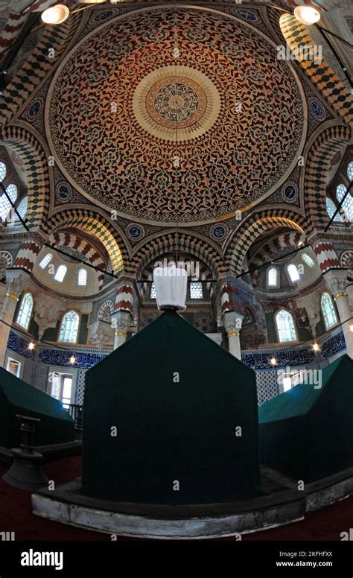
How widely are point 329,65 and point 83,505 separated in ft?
27.3

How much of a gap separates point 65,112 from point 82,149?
1.05m

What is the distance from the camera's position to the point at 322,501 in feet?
8.62

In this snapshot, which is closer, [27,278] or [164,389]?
[164,389]

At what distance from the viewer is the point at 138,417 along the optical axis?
2.58 metres

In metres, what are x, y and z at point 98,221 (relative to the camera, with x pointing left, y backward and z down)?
(2.31, -11.33, -2.00)

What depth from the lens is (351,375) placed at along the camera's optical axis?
3.12 meters

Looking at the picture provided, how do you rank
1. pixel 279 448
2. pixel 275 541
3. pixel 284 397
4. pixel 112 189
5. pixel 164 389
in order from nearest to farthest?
pixel 275 541 → pixel 164 389 → pixel 279 448 → pixel 284 397 → pixel 112 189

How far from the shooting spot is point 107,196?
1150 centimetres

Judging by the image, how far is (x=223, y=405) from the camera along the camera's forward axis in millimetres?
2648

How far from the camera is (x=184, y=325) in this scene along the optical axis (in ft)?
9.55

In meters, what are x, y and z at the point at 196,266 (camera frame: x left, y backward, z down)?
(-0.66, -12.84, -0.76)

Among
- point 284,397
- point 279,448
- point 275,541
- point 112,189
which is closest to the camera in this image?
point 275,541

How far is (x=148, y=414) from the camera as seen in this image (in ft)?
8.48

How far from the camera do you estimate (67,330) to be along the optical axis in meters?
12.8

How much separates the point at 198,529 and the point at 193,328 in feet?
4.26

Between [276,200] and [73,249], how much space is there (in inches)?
282

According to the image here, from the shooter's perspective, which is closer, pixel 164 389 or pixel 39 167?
pixel 164 389

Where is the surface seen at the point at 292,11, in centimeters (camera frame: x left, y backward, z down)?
(-194, -640, -465)

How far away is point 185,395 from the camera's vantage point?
2631mm

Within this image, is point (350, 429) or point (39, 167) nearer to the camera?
point (350, 429)

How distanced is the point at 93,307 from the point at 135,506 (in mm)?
11240

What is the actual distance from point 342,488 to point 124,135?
1081 centimetres
